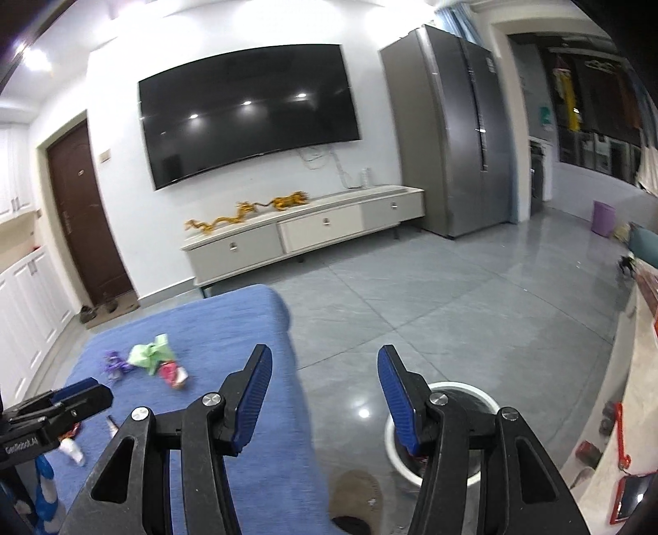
Input: The grey fridge — depth? No need to be exact.
Output: 137 cm
Input: How far into the scene is the low TV cabinet at pixel (321, 230), counting from the camera? No need to be exact.
Output: 169 cm
